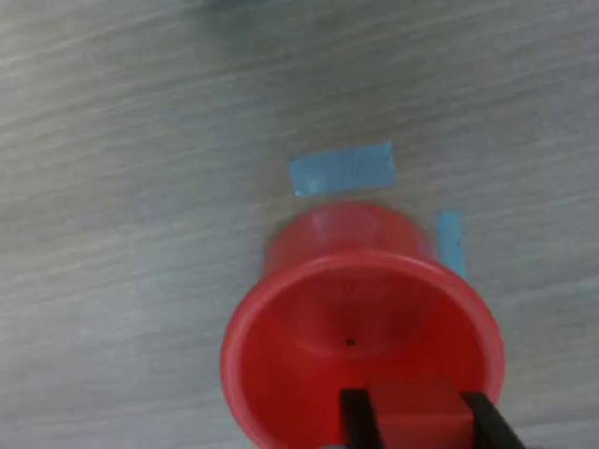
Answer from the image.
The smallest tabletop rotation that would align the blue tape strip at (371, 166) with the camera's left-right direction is 9 degrees.
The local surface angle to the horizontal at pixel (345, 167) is 0 degrees.
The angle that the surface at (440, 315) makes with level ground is 89 degrees.
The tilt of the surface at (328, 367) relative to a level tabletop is 89 degrees.
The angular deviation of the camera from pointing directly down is 22 degrees.
